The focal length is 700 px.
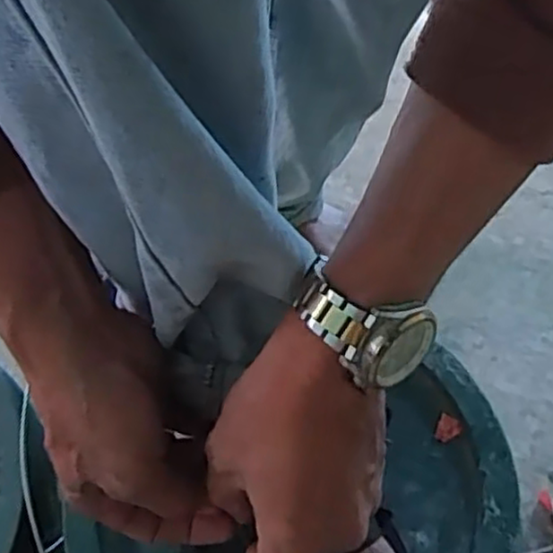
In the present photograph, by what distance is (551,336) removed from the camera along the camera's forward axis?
35.86 inches

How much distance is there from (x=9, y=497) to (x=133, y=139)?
0.36 m

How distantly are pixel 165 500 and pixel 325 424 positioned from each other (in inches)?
4.05

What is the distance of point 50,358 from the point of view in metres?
0.34

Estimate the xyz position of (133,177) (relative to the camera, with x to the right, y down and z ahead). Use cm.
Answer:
(-4.9, -3.4, 23.4)

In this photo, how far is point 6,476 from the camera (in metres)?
0.50

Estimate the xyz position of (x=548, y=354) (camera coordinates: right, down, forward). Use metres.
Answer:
(0.338, 0.095, 0.897)

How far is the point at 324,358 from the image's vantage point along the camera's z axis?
31.4 cm

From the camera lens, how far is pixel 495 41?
25.2 centimetres

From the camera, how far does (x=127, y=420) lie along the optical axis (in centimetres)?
34.6

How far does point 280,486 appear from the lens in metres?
0.32

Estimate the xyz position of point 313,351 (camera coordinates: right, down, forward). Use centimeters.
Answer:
(1.6, 3.3, 31.3)

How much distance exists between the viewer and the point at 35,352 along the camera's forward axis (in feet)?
1.09

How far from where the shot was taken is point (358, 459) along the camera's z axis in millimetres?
328
